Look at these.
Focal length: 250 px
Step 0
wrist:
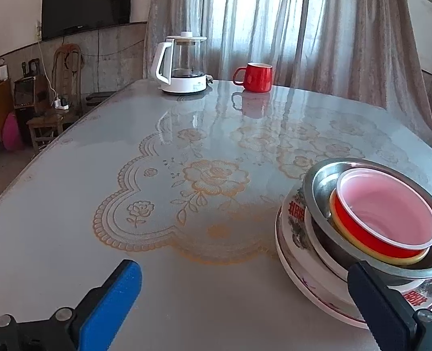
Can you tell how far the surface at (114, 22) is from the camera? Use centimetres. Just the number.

157

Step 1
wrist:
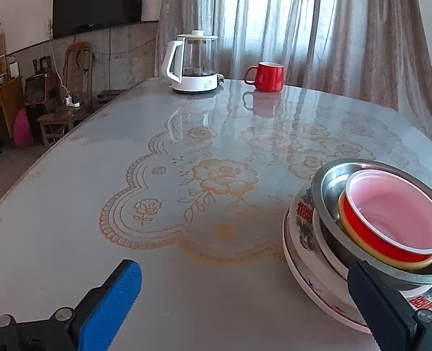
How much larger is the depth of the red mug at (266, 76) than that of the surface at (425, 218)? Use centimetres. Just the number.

48

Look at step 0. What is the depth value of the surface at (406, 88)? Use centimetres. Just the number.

139

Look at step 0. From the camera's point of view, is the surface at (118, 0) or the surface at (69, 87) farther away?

surface at (69, 87)

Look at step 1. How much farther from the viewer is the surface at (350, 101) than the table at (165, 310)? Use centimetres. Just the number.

54

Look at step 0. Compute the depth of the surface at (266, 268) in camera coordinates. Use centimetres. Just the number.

19

